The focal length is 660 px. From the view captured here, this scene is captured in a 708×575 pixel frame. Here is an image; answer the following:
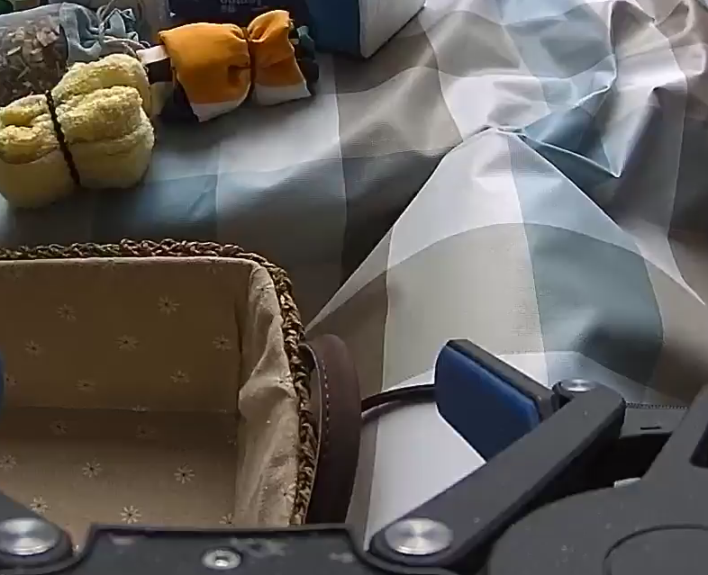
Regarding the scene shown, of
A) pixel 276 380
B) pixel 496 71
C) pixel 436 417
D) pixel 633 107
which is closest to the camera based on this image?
pixel 436 417

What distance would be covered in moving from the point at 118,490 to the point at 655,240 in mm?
296

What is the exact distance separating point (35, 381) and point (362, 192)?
7.48 inches

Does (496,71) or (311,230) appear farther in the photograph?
(496,71)

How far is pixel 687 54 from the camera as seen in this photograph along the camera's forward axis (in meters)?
0.358

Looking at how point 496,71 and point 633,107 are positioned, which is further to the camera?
point 496,71

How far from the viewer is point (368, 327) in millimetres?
273

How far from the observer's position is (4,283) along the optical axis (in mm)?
281

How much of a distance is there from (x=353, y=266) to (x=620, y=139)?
0.156 meters

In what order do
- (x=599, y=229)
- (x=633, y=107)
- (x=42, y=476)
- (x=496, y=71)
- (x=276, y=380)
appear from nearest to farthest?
(x=276, y=380) → (x=599, y=229) → (x=42, y=476) → (x=633, y=107) → (x=496, y=71)

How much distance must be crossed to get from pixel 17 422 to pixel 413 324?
213mm

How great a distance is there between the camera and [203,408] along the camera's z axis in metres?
0.328

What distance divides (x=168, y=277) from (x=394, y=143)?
0.129m

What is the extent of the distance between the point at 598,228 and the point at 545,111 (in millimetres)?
103

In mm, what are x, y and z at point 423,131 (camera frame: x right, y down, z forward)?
(36, -77, 334)

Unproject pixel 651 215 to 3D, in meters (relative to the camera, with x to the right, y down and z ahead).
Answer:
(0.161, -0.032, 0.337)

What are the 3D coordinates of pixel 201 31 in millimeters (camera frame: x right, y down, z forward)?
(-78, -133, 328)

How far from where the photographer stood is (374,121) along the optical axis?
13.29 inches

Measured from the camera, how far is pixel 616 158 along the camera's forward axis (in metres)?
0.325

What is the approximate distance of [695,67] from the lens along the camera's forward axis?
34.9cm

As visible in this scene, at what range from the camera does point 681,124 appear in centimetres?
33.9

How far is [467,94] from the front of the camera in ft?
1.167
